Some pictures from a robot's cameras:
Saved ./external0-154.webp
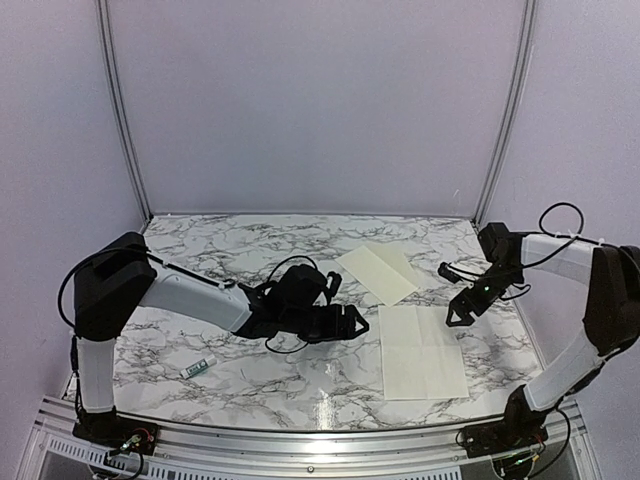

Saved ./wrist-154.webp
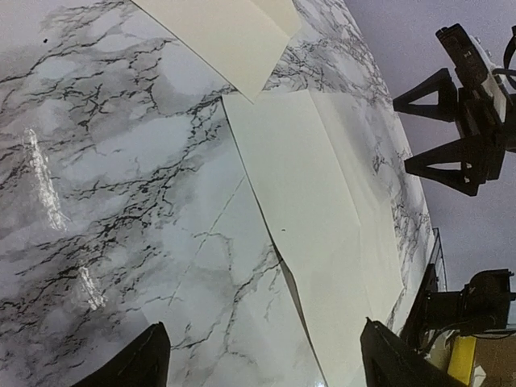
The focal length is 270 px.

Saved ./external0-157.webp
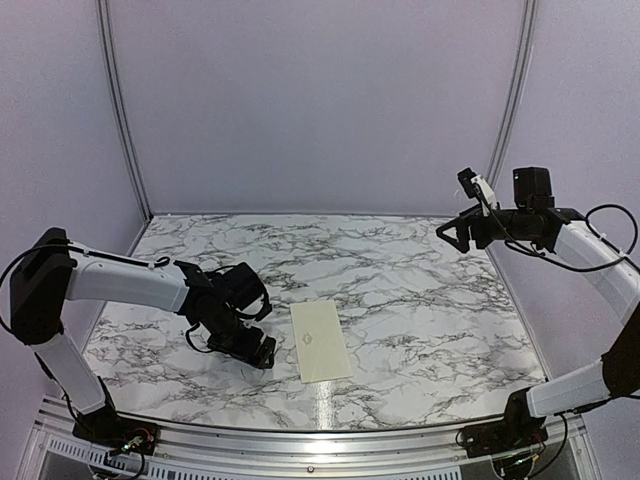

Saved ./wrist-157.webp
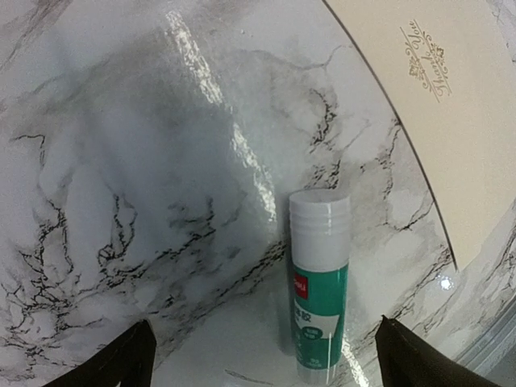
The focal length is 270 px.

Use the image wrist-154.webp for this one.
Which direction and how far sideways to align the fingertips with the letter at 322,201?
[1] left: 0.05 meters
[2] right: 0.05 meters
2

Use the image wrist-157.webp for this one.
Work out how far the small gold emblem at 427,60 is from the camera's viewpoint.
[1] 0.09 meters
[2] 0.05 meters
1

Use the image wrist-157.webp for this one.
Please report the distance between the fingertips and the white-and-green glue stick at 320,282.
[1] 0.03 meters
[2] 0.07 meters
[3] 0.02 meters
1

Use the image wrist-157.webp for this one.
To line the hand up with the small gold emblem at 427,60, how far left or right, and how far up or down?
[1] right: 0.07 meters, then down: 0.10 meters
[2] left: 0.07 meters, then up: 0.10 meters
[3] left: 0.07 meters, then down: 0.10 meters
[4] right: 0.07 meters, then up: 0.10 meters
4

